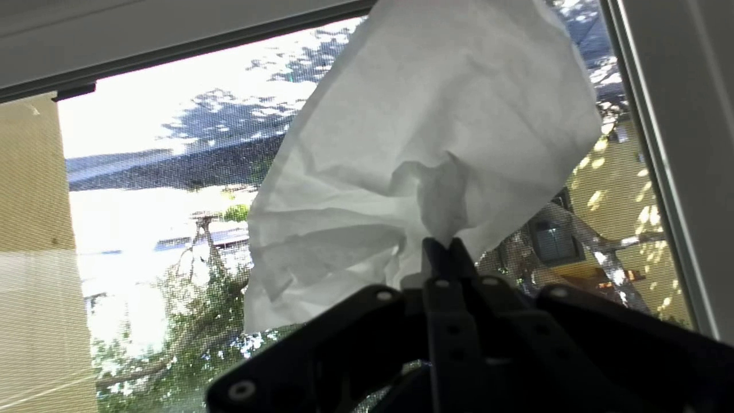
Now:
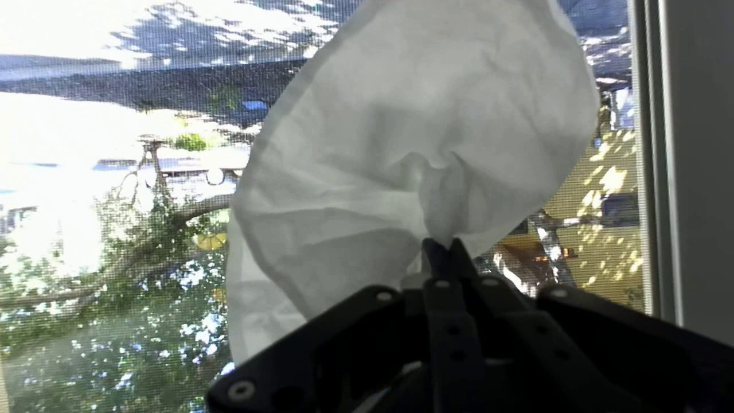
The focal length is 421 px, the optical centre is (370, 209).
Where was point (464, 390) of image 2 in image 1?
on the gripper
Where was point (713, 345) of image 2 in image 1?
on the gripper
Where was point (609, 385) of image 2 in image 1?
on the gripper
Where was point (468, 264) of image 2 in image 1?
on the gripper
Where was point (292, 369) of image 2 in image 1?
on the gripper
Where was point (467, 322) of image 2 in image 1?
on the gripper
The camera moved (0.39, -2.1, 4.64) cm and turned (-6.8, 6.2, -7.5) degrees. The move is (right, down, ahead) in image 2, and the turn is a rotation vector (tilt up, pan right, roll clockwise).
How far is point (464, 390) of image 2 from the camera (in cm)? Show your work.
Same point in image 1: it moves with the camera, so can't triangulate
Depth ≈ 7.6 cm
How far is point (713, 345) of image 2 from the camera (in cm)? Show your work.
Same point in image 1: it moves with the camera, so can't triangulate
Depth ≈ 9.8 cm
